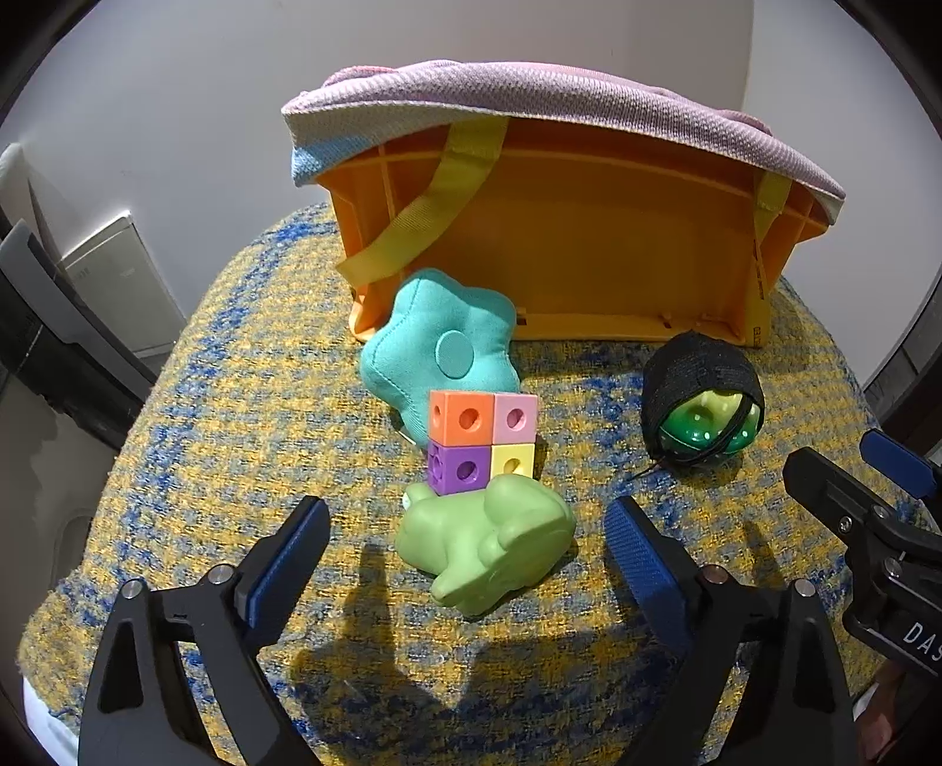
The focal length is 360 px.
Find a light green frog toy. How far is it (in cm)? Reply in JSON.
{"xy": [488, 544], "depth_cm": 9.4}
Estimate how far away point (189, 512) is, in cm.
13.9
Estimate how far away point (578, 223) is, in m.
0.149
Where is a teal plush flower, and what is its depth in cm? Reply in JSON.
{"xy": [446, 333], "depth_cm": 15.1}
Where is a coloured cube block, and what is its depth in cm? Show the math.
Position in the image: (459, 416)
Opposite edges: (428, 417), (492, 420)
Apparent size = √((492 − 428)² + (420 − 417)²) = 64 px
True size ≈ 2.5 cm
Depth = focal length × true size / apparent size = 360 × 2.5 / 64 = 14.1 cm
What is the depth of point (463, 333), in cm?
15.7
